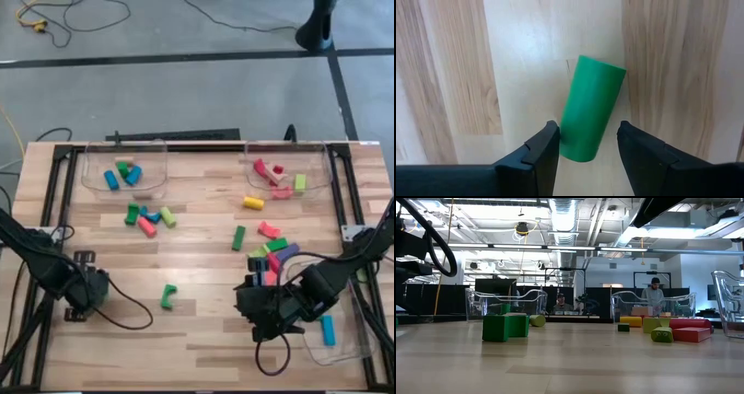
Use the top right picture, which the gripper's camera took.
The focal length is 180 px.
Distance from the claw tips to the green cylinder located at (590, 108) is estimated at 18 mm.
